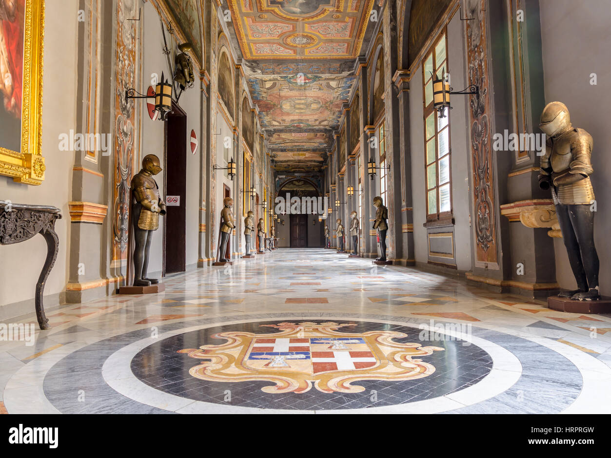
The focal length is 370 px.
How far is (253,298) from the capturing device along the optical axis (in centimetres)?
443

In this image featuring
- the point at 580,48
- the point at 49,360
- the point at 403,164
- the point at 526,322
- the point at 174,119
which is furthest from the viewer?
the point at 403,164

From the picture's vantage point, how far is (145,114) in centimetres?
603

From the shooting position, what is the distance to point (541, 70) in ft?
14.8

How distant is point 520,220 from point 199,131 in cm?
782

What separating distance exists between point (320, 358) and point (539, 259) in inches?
135

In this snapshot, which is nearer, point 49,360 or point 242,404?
point 242,404

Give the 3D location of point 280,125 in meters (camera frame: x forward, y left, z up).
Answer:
(24.58, 1.68, 6.80)

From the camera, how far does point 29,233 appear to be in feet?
9.13

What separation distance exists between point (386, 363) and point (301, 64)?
616 inches

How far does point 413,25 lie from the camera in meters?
9.59

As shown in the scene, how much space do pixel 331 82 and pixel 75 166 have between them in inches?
604

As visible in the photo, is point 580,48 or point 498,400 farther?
point 580,48

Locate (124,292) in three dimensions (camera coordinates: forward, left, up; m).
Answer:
(4.80, 2.34, -0.82)

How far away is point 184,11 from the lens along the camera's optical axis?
8.27 m

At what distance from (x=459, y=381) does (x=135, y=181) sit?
176 inches

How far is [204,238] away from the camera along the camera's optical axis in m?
9.68

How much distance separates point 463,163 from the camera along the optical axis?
6.77m

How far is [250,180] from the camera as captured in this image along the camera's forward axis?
19.1 meters

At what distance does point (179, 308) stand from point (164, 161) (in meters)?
4.21

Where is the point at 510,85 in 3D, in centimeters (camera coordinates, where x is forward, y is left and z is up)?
(480, -262, 184)

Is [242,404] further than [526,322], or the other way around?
[526,322]
